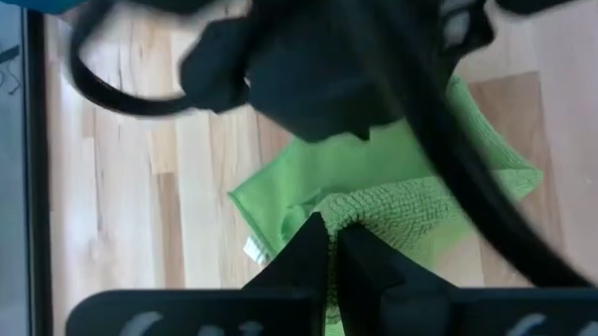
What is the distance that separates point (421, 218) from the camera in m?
0.101

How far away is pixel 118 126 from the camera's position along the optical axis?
36.7 cm

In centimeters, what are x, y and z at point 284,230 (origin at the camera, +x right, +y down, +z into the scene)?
(-1.3, 5.2, 26.9)

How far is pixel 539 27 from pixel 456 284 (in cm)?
18.0

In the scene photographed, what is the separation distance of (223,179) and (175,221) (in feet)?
0.243

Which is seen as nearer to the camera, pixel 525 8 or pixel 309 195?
pixel 525 8

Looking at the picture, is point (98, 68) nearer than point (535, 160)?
No

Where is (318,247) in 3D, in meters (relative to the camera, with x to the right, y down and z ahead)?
(0.005, 0.019, 0.077)

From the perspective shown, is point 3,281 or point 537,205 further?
point 3,281

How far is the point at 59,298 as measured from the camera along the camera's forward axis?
40.1cm

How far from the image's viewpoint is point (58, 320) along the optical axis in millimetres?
400

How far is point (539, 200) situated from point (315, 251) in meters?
0.196

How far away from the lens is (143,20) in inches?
14.07

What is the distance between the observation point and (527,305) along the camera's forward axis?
35mm

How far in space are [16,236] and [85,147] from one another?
0.517 feet

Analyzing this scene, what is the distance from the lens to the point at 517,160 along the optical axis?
0.205m

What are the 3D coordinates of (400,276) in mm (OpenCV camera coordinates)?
(20, 21, 63)

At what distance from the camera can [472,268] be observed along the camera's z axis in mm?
216

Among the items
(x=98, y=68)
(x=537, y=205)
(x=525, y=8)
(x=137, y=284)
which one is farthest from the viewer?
(x=98, y=68)

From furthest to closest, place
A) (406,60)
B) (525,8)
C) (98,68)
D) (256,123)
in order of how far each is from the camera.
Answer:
(98,68) > (256,123) > (525,8) > (406,60)

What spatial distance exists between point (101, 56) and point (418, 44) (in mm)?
416

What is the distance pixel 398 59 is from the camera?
0.085m

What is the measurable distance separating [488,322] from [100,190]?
0.426 m
